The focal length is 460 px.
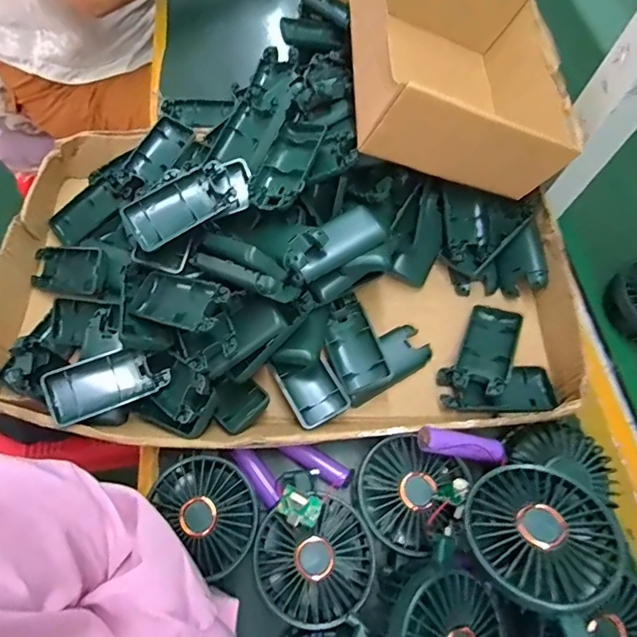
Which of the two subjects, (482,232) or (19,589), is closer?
(19,589)

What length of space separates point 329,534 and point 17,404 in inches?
10.80

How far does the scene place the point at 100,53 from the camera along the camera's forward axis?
0.72m

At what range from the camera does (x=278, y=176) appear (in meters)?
0.41

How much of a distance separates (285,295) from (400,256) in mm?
143

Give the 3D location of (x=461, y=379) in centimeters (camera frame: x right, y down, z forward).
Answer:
(12.2, 5.2, 40.6)

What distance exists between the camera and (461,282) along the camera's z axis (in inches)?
18.15

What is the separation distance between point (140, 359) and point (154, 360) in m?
0.01

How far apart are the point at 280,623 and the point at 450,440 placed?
0.19 meters

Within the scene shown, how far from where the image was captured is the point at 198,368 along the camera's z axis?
0.36 metres

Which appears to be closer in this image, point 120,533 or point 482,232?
point 120,533

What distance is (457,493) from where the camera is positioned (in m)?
0.35

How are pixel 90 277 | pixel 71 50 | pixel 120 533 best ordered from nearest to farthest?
pixel 120 533
pixel 90 277
pixel 71 50

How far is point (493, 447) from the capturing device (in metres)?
0.37

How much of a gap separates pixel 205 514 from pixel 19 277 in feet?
0.98

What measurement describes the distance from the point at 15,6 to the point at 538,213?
2.476ft

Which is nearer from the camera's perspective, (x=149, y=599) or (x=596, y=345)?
(x=149, y=599)

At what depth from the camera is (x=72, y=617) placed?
0.26 m

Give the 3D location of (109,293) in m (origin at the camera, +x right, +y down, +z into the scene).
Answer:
(-0.202, -0.024, 0.434)

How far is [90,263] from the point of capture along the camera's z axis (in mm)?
434

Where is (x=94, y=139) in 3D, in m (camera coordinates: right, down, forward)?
(-0.248, -0.198, 0.491)

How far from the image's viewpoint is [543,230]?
44.5 cm

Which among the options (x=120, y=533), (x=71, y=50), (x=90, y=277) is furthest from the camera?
(x=71, y=50)
